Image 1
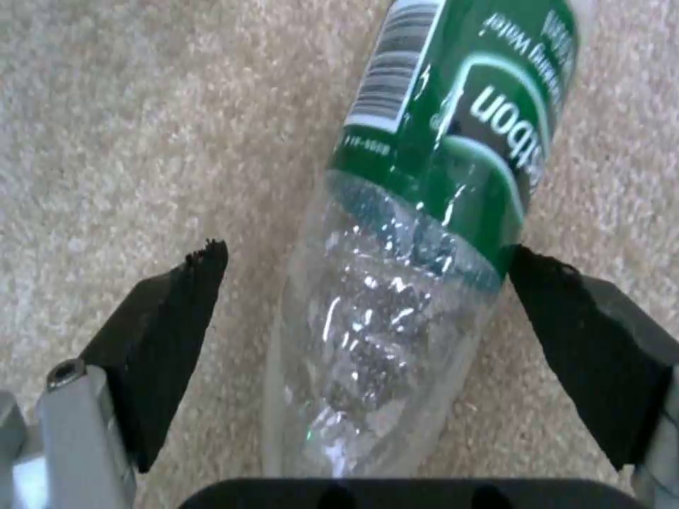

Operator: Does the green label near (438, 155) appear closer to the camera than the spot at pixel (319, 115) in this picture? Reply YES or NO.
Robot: YES.
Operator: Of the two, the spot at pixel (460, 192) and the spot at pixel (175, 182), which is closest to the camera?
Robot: Going with the spot at pixel (460, 192).
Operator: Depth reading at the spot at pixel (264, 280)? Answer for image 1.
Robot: Looks like 0.142 metres.
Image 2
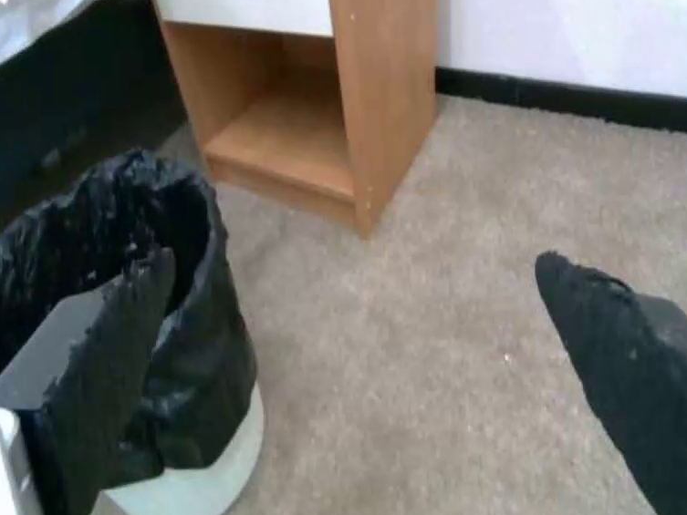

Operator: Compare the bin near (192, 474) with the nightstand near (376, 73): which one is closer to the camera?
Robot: The bin is closest.
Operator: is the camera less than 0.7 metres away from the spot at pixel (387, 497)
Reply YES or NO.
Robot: YES.
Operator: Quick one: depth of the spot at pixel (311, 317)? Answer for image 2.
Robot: 0.716 metres or so.
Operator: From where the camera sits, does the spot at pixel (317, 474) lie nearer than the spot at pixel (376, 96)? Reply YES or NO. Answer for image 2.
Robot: YES.
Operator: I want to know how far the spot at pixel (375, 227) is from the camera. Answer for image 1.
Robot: Maybe 0.092 metres.
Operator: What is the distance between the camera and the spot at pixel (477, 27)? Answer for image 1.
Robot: That's 0.086 metres.
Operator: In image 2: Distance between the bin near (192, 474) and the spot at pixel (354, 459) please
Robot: roughly 0.201 metres
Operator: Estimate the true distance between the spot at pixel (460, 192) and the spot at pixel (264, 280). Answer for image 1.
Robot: Close to 0.085 metres.
